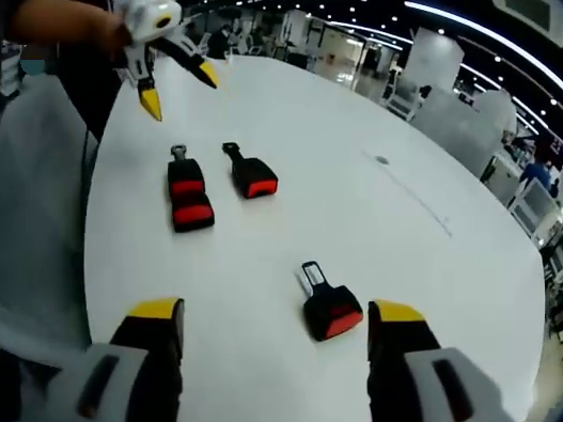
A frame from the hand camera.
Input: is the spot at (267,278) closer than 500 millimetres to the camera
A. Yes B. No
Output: A
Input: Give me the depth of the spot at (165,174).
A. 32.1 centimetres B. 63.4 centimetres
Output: A
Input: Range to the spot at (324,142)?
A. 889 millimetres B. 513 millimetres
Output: B
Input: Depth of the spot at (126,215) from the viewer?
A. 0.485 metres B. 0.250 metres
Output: B
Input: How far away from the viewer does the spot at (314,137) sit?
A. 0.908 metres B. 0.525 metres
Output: B
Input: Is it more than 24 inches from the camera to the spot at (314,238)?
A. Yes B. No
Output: B
